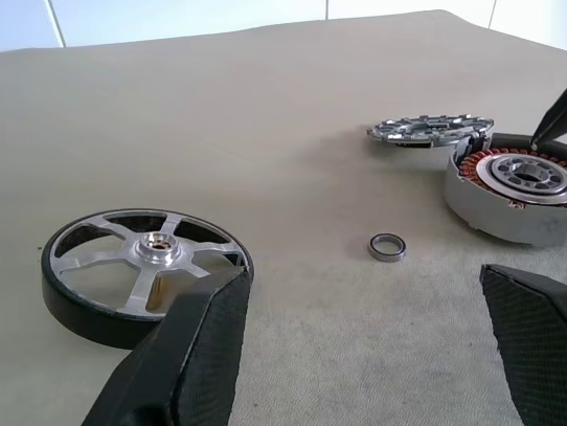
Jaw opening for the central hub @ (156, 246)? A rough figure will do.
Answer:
To grasp the central hub @ (156, 246), the gripper must open about 2 cm.
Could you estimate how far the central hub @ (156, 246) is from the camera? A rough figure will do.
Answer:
From the viewpoint of this photo, the central hub @ (156, 246) is 18 cm away.
